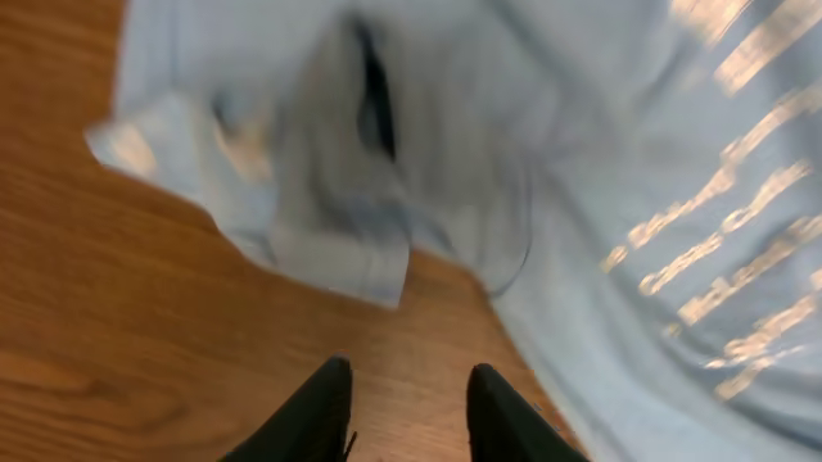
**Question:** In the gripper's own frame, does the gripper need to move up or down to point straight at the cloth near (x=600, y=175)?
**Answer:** up

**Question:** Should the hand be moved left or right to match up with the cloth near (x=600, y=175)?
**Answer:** right

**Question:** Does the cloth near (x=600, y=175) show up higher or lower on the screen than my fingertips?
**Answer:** higher

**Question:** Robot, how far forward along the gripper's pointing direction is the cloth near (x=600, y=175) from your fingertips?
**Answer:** around 3.4 inches

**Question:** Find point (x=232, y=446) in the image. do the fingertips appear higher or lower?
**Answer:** higher

